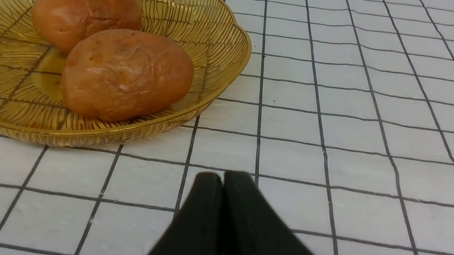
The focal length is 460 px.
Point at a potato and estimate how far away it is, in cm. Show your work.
Pixel: (129, 67)
Edge pixels: (62, 75), (193, 75)
Span in pixels = 193 - 62 = 131 px
Real span ~ 9.3 cm
Depth = focal length * real span / span in pixels = 460 * 9.3 / 131 = 32.7 cm
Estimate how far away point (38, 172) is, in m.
0.31
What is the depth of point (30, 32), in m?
0.44
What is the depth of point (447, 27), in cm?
52.8
